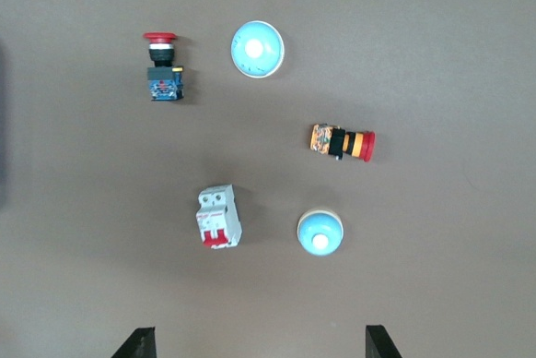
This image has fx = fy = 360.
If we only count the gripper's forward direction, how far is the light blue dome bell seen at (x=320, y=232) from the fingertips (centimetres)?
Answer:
About 31.1 centimetres along the axis.
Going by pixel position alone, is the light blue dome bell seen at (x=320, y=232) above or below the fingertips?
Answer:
In the photo, the light blue dome bell seen at (x=320, y=232) is above the fingertips.
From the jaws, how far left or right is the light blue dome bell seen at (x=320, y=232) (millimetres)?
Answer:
62 millimetres to the right, roughly.
